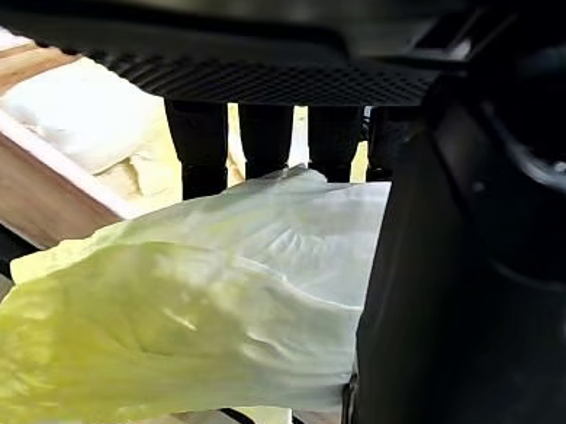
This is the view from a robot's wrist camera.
The scene depth at the spot at pixel column 321, row 58 is 6.4 cm.
Relative to the camera, the spot at pixel column 42, row 317 sits at a depth of 12.9 cm.
Comparing the spot at pixel column 405, row 331 and the spot at pixel column 16, row 182, the more distant object is the spot at pixel column 16, row 182.
In camera coordinates, the spot at pixel column 550, row 350 has a depth of 5.0 cm.
The actual distance between the spot at pixel column 550, row 350 and the spot at pixel column 321, row 58 is close to 4.9 cm.
The actual distance between the spot at pixel column 405, row 331 and the spot at pixel column 42, row 317 is close to 11.0 cm.
